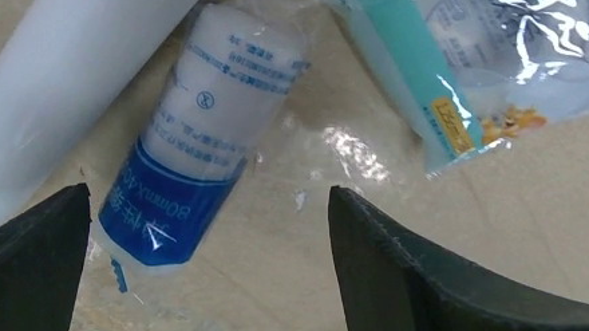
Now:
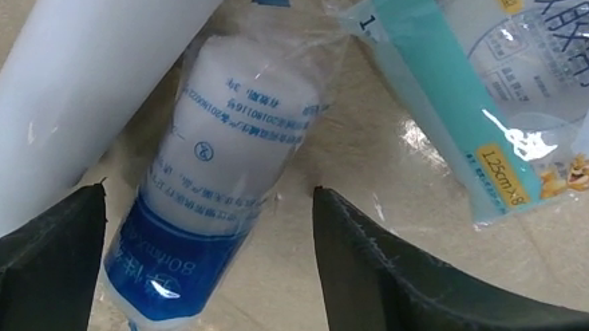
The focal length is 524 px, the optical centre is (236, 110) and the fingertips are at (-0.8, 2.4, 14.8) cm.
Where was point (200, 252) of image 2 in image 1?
[195, 196]
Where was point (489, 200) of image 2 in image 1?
[440, 147]
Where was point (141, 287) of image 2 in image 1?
[138, 233]
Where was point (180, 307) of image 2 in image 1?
[172, 253]
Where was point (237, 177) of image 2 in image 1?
[233, 123]
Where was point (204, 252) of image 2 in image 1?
[198, 196]
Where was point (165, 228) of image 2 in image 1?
[164, 174]
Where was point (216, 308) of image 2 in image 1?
[194, 269]
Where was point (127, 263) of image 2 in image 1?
[126, 211]
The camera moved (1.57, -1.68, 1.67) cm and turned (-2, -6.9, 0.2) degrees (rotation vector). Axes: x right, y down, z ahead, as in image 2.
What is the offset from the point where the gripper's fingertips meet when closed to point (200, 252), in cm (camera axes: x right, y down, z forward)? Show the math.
Match in image 1: (195, 196)
Lens distortion: small
Corrected for the turn = (195, 196) rotated by (2, 6.9, -0.2) degrees = (259, 177)
Shift in y = 177 − 252 = -75 px
Pixels from centre = 177 − 110 = 67 px
Depth = (focal length × move down − pixels from centre × move ahead) ÷ shift = (524 × (-1.68) − 67 × 1.67) ÷ (-75) = (-880.32 − 111.89) ÷ (-75) = -992.21 ÷ (-75) = 13.2 cm
Right of the camera = (x − centre x) × depth ÷ focal length = (200 − 236) × 13.2 ÷ 524 = -0.9 cm
Down from the camera = (y − centre y) × depth ÷ focal length = (252 − 110) × 13.2 ÷ 524 = 3.6 cm
From the fingertips = (right, down, depth) − fingertips = (-0.9, 3.6, 13.2) − (-0.8, 2.4, 14.8) = (-0.1, 1.2, -1.6) cm
Would the fingertips close on that exact spot? yes
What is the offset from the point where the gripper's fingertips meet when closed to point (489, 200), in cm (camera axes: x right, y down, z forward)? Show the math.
Match in image 1: (440, 147)
Lens distortion: small
Corrected for the turn = (440, 147) rotated by (2, 6.9, -0.2) degrees = (516, 129)
Shift in y = 129 − 200 = -71 px
Pixels from centre = 129 − 110 = 19 px
Depth = (focal length × move down − pixels from centre × move ahead) ÷ shift = (524 × (-1.68) − 19 × 1.67) ÷ (-71) = (-880.32 − 31.73) ÷ (-71) = -912.05 ÷ (-71) = 12.8 cm
Right of the camera = (x − centre x) × depth ÷ focal length = (489 − 236) × 12.8 ÷ 524 = 6.2 cm
Down from the camera = (y − centre y) × depth ÷ focal length = (200 − 110) × 12.8 ÷ 524 = 2.2 cm
From the fingertips = (right, down, depth) − fingertips = (6.2, 2.2, 12.8) − (-0.8, 2.4, 14.8) = (7.0, -0.2, -2.0) cm
Would the fingertips close on that exact spot? no
